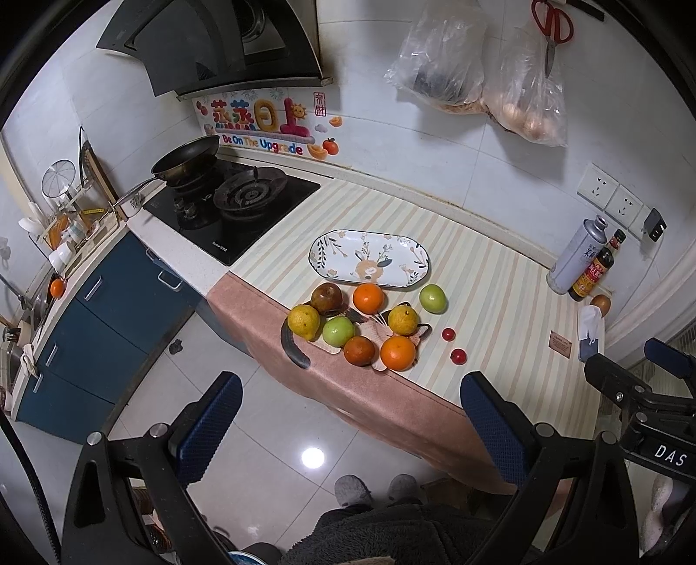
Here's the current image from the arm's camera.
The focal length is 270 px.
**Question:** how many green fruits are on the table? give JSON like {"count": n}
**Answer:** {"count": 2}

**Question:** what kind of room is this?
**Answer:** A home kitchen

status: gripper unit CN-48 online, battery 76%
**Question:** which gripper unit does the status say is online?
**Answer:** The gripper unit online is CN-48.

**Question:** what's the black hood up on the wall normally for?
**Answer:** It draws away smoke and steam while someone is cooking.

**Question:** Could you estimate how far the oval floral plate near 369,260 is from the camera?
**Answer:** roughly 62.4 centimeters

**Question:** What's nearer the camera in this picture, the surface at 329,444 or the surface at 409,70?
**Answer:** the surface at 409,70

